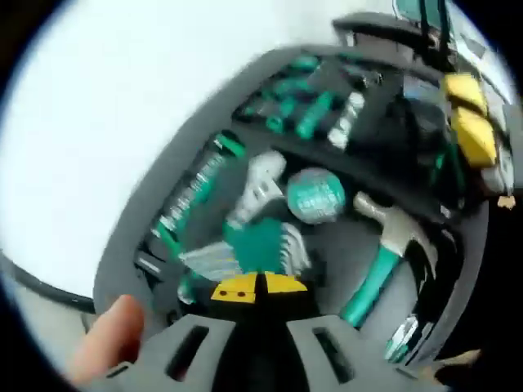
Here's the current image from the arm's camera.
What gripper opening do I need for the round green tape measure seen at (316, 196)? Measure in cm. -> 5.7
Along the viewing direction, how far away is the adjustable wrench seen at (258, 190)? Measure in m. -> 0.182
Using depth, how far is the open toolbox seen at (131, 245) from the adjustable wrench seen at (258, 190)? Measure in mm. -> 305
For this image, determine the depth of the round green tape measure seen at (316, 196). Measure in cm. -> 15.5
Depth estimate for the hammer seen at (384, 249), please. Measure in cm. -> 11.4
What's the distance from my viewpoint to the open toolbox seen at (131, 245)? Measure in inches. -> 10.6
